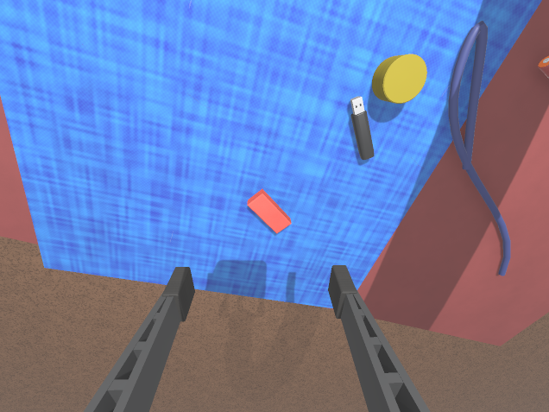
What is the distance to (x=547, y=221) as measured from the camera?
0.27m

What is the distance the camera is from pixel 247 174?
0.22 m

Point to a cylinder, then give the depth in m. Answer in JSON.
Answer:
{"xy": [400, 79], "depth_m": 0.170}

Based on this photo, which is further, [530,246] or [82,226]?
[530,246]

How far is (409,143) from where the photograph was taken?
0.22m

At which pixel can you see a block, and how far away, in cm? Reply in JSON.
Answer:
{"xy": [268, 211], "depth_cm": 22.9}

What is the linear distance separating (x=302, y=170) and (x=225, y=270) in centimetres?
15.2

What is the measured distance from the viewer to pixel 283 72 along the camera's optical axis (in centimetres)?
18.2

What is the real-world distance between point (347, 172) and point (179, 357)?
2220 mm

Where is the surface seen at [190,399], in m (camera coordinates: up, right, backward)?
(-1.836, -0.795, -2.230)

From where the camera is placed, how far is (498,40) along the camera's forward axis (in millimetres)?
179

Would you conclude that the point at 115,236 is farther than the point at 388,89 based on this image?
Yes

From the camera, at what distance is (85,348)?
1.75m

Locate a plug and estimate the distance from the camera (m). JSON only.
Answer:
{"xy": [362, 129], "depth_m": 0.197}

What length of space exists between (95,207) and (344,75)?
260 millimetres

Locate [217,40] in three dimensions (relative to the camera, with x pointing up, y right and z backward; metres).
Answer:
(0.121, -0.041, -0.170)

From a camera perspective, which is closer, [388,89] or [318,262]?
[388,89]

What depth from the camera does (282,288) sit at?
11.93 inches

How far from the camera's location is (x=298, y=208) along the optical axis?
24.4cm

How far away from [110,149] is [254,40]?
0.495 ft
